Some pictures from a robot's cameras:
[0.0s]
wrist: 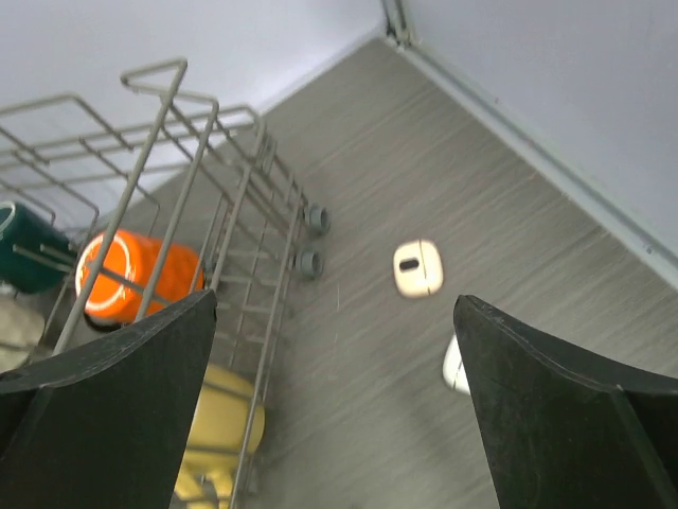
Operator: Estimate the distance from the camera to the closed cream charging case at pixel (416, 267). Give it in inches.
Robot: Depth: 15.0in.
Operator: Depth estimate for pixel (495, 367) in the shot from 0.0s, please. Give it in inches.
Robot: About 4.4in.
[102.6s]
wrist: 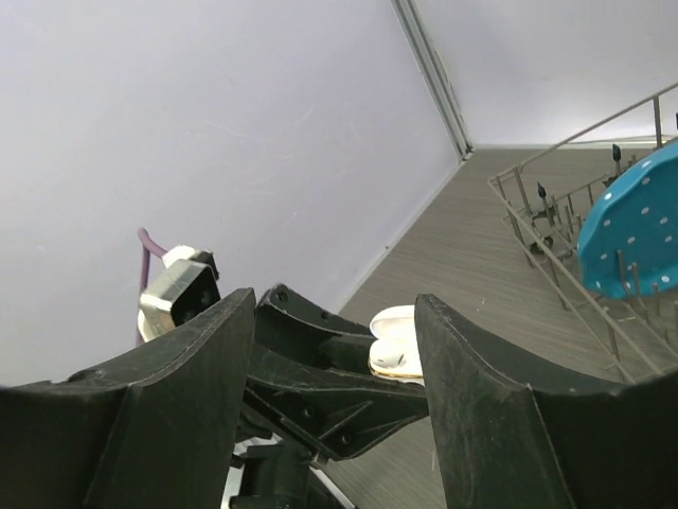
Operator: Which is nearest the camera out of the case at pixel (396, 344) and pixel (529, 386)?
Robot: Pixel (529, 386), by the look of it.
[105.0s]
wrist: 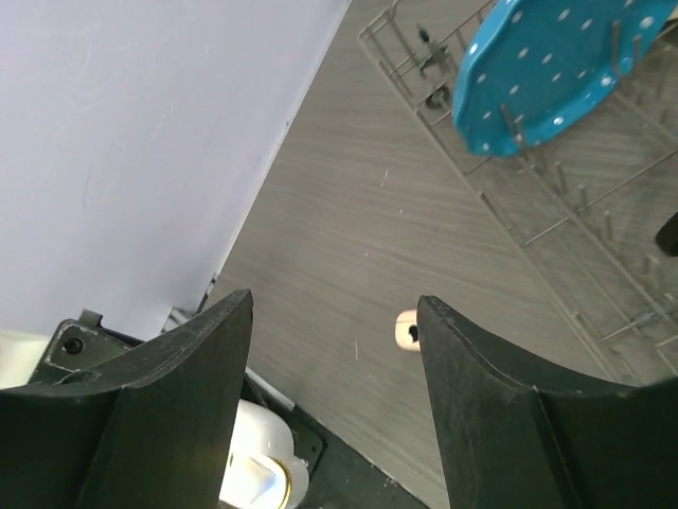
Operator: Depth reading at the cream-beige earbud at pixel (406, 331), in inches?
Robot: It's about 18.0in away.
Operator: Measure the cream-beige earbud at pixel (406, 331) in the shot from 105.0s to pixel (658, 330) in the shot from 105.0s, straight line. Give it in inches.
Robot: My estimate is 8.9in.
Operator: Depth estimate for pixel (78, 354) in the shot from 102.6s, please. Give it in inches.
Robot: Depth: 23.8in.
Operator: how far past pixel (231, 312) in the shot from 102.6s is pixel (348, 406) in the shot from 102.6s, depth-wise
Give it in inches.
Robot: About 4.4in.
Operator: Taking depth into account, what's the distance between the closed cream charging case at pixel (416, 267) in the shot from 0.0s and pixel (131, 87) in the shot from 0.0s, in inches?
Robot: Around 10.7in.
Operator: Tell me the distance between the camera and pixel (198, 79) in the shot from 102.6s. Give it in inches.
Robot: That's 24.4in.
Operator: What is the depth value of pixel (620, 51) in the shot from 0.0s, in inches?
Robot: It's about 11.7in away.
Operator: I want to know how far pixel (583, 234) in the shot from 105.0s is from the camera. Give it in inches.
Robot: It's 15.9in away.
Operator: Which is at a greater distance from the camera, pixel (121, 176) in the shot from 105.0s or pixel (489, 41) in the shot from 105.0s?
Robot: The farther one is pixel (121, 176) in the shot from 105.0s.
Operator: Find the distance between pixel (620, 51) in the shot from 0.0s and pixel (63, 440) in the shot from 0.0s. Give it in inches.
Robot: Straight line: 15.0in.
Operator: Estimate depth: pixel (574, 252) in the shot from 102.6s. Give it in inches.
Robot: Pixel (574, 252) in the shot from 102.6s sits about 21.8in away.
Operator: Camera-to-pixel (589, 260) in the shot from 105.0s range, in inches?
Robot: Depth: 15.6in.
